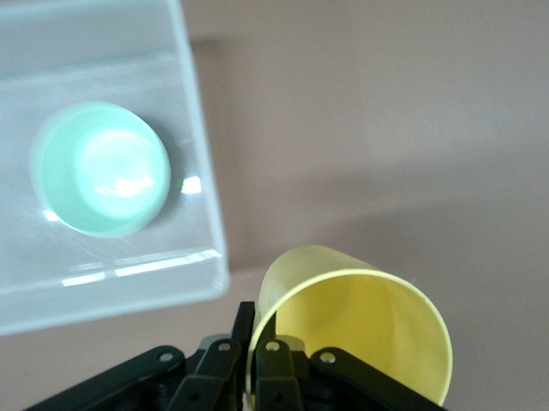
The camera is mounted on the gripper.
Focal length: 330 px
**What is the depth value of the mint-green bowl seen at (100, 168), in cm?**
34.2 centimetres

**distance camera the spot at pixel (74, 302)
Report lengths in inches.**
12.2 inches

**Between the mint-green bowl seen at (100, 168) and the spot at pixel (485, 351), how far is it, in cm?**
46.9 centimetres

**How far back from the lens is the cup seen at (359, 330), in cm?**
19.8 centimetres

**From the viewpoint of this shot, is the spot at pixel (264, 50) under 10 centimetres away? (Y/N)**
N

